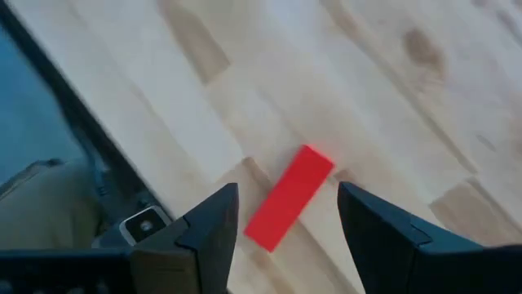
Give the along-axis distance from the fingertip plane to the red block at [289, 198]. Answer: Around 8.8 centimeters to go.
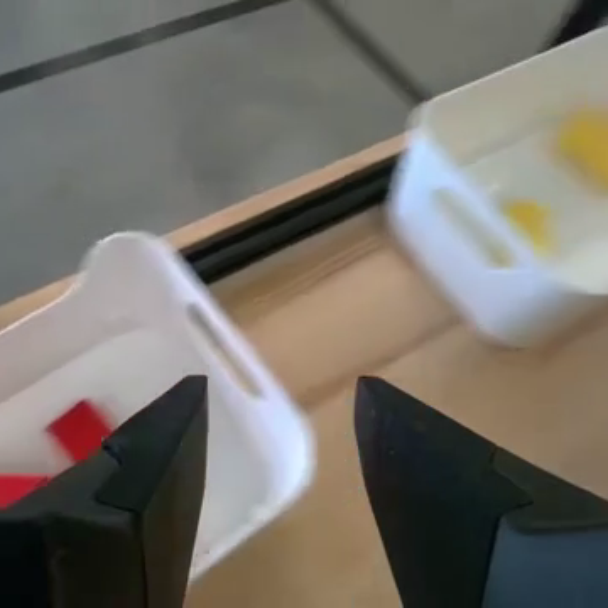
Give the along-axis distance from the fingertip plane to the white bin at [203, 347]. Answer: Around 16.0 centimeters to go.
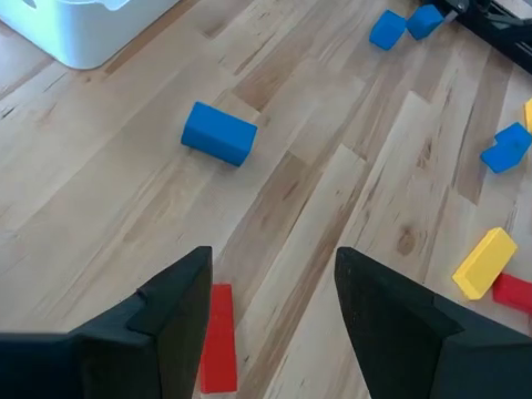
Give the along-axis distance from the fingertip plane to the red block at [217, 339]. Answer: Around 12.0 centimeters to go.
